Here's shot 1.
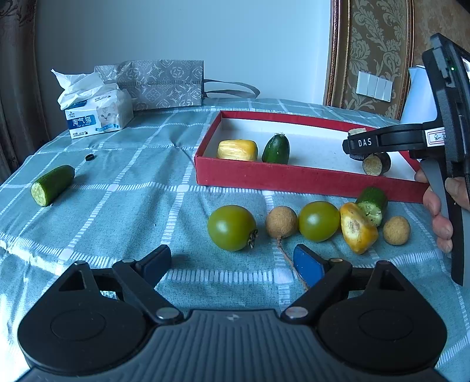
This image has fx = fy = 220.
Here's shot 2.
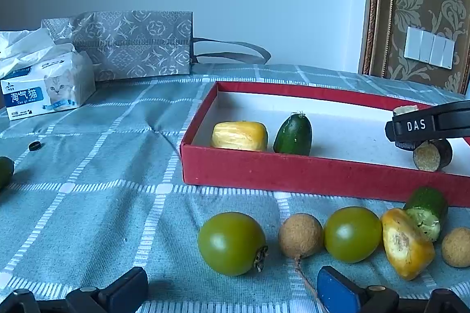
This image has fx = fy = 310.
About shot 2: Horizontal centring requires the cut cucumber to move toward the left.
